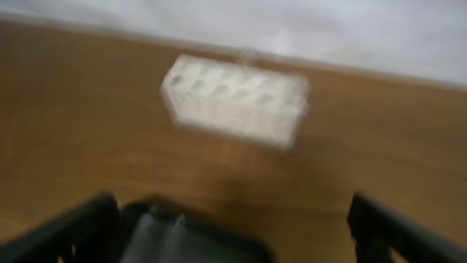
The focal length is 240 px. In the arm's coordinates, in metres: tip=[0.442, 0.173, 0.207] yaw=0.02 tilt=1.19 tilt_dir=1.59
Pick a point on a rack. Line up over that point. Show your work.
Rack: pixel (235, 108)
Spot straight below the gripper: (242, 262)
Offset right in the image: about -0.014 m
Offset up in the image: about 0.172 m
Image right, in the arm's axes = (cos(yaw), sin(yaw)) = (cos(0.02), sin(0.02)) = (1.000, 0.020)
Image up, in the arm's axes = (-sin(yaw), cos(yaw)) = (-0.020, 1.000)
Move = offset right * image right + offset up * image up = -0.014 * (1.000, 0.020) + 0.172 * (-0.020, 1.000) = (-0.017, 0.172) m
Goal = tip + move = (0.442, 0.173) + (-0.017, 0.172) = (0.425, 0.345) m
Distance to move = sqrt((-0.017)^2 + 0.172^2) = 0.173 m
Already lined up (within 0.02 m)? 0.173 >= 0.02, so no
